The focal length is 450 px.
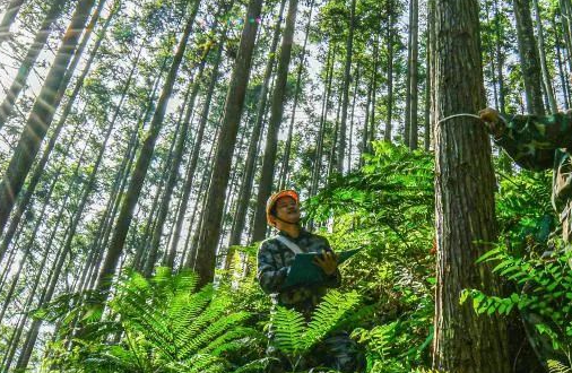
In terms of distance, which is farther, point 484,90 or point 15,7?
point 15,7

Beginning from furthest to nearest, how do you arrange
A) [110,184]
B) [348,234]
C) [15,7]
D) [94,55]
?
[110,184] → [94,55] → [15,7] → [348,234]

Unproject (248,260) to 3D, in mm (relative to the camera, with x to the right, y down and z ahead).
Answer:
(-457, 908, 5761)

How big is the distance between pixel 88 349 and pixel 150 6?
586 inches

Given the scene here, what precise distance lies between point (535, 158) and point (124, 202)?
31.4 feet

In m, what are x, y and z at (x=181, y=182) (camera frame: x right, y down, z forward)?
(-7.97, -0.40, 35.40)

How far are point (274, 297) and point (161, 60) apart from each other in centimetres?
2109

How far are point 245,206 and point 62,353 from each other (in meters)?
11.6

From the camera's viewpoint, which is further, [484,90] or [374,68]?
[374,68]

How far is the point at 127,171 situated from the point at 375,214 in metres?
25.8

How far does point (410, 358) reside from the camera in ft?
7.90

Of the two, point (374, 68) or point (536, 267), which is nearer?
point (536, 267)

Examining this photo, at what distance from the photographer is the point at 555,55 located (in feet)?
70.7

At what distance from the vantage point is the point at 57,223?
30.6 metres

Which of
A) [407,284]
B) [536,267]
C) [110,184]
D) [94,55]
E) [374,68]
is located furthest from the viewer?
[110,184]

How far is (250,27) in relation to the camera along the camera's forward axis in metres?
7.67

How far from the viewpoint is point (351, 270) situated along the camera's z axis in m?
4.72

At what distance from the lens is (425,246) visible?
3747 millimetres

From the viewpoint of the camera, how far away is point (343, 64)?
25.9 metres

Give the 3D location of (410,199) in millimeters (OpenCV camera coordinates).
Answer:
(1019, 101, 3607)

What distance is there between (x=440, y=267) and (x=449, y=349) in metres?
0.39

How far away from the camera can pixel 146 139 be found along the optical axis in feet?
38.1

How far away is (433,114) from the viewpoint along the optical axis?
280 centimetres
